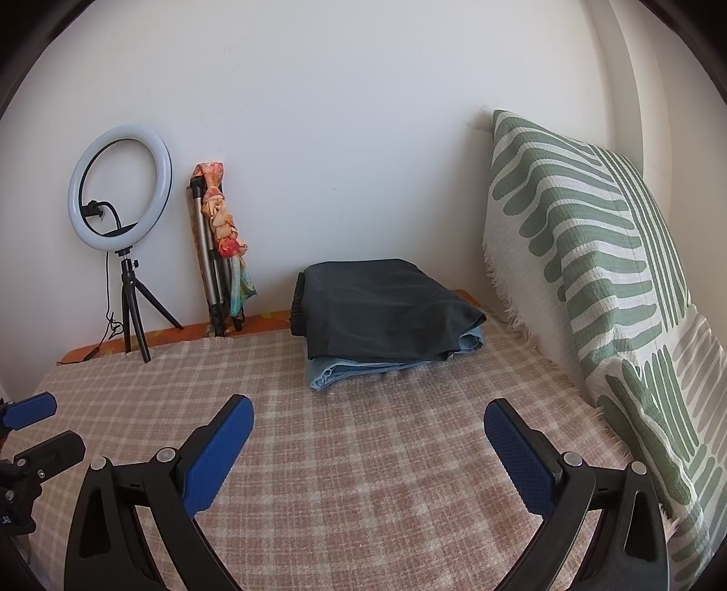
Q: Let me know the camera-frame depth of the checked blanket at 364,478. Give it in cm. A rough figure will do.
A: 25 cm.
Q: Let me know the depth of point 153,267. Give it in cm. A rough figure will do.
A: 47 cm.
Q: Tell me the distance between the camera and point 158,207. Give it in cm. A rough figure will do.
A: 38 cm.
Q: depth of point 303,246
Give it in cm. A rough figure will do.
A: 53 cm.
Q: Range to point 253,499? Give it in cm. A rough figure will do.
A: 22 cm.
